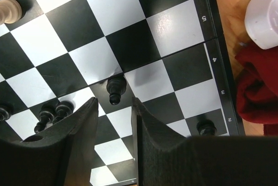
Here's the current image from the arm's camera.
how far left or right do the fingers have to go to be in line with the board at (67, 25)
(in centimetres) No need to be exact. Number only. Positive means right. -3
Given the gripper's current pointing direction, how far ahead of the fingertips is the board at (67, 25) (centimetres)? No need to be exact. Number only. 4
